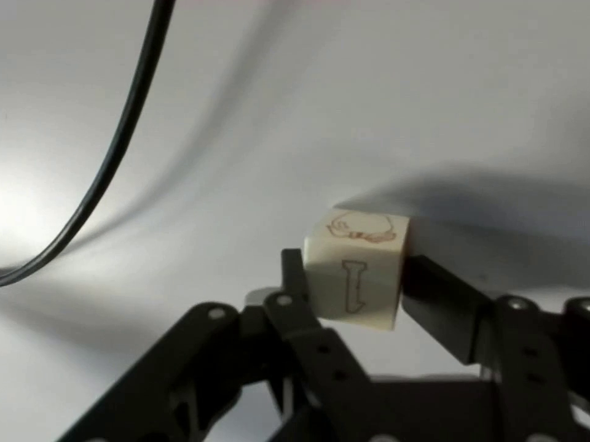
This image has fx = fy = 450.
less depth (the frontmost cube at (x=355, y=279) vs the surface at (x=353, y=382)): The surface at (x=353, y=382)
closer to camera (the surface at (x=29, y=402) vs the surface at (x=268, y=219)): The surface at (x=268, y=219)
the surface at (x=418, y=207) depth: 16.4 cm
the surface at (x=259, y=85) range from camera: 16.4 cm
